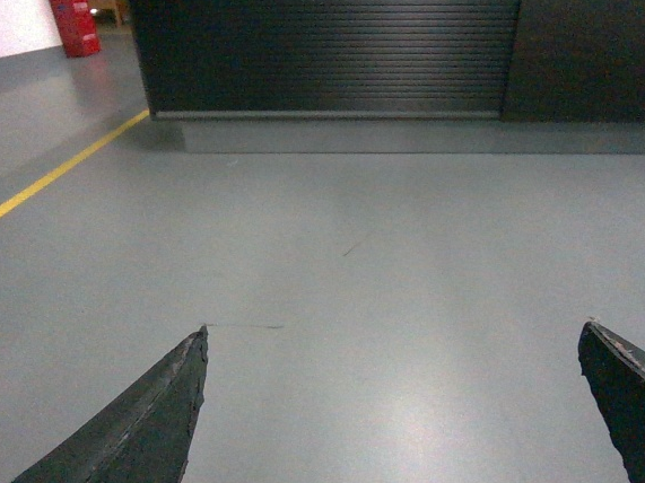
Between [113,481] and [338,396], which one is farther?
[338,396]

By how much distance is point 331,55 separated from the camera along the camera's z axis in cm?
158.1

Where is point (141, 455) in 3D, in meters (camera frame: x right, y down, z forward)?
(-0.029, 0.035, 0.074)

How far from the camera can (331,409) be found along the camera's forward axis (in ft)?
2.605

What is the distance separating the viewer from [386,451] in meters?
0.721

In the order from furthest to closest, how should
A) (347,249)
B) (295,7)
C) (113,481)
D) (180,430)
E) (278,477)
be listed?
(295,7)
(347,249)
(278,477)
(180,430)
(113,481)

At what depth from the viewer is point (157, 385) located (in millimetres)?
82

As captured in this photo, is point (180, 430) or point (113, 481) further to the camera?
point (180, 430)

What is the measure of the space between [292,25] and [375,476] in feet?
4.612

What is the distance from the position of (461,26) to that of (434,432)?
51.67 inches

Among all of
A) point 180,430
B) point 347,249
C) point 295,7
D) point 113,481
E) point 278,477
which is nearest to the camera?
point 113,481

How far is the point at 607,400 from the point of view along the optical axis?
0.272 ft

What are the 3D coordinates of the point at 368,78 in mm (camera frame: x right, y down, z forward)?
(167, -582, 1605)

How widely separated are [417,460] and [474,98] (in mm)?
1309

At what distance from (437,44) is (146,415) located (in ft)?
5.476

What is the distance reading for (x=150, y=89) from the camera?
1694mm

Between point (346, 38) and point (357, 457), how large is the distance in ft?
4.372

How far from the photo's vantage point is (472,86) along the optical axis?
158.3 cm

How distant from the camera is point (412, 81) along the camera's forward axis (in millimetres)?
1597

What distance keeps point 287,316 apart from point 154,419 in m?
0.940

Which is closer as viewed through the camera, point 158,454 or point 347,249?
point 158,454

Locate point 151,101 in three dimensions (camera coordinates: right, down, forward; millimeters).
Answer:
(-631, -524, 1715)

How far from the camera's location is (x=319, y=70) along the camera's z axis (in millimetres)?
1609
